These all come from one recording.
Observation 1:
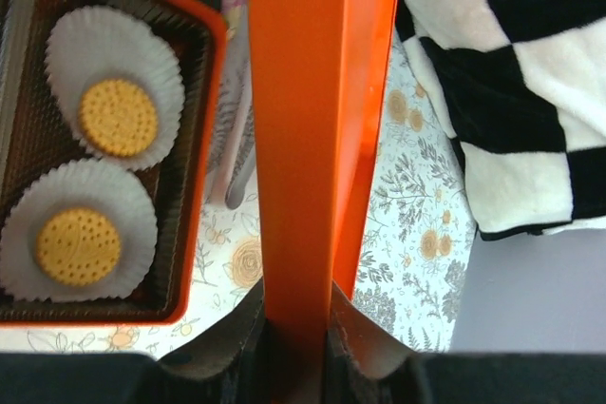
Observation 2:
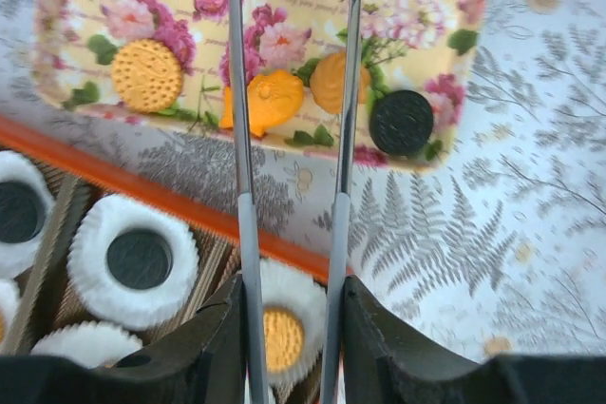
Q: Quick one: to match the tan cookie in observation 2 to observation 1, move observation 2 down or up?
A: Down.
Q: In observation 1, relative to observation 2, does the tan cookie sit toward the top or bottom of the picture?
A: Bottom.
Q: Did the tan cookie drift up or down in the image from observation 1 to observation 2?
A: Up.
